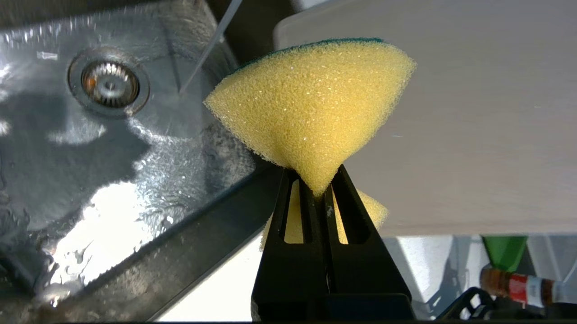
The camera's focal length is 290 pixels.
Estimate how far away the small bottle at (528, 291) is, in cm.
64.2
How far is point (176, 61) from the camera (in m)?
0.54
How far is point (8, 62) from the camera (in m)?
0.41
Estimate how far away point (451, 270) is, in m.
0.64
